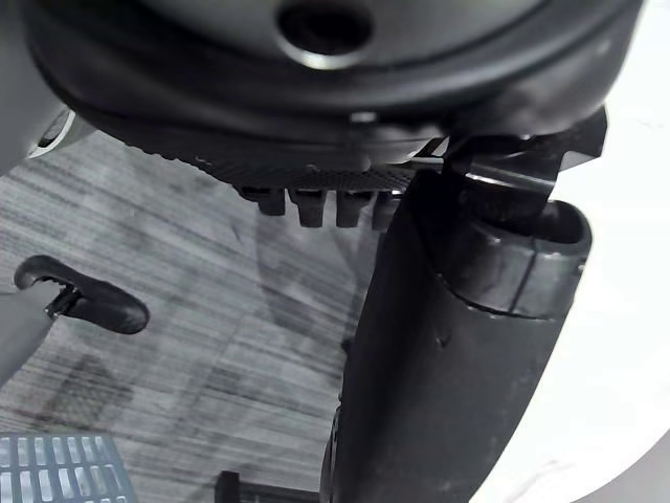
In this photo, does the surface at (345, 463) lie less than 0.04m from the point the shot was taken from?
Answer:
No
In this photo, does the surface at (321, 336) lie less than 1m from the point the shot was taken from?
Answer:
Yes
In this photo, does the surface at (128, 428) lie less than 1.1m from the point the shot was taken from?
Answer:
Yes
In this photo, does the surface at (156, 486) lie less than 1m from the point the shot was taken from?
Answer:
Yes
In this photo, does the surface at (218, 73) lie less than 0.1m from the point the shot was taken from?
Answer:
Yes
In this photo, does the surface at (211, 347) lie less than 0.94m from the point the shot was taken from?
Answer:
Yes
